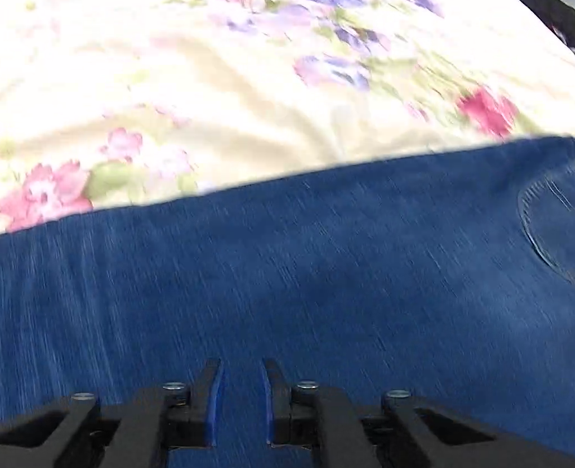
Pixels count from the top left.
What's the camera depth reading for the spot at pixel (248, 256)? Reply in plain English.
The estimated depth of the spot at pixel (248, 256) from the camera is 23.5 centimetres.

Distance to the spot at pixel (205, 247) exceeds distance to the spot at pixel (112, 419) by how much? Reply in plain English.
The extra depth of the spot at pixel (205, 247) over the spot at pixel (112, 419) is 15.2 centimetres.

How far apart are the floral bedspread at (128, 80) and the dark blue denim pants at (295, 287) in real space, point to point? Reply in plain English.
The dark blue denim pants at (295, 287) lies at a distance from the floral bedspread at (128, 80) of about 24.0 centimetres.

